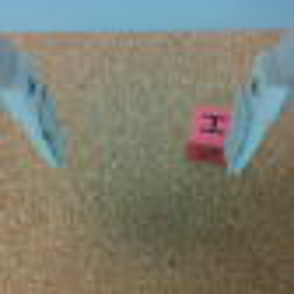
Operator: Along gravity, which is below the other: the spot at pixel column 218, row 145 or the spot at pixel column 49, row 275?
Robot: the spot at pixel column 49, row 275
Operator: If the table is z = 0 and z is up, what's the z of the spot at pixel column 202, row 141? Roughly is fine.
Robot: 33 mm
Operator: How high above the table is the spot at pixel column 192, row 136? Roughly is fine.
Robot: 33 mm
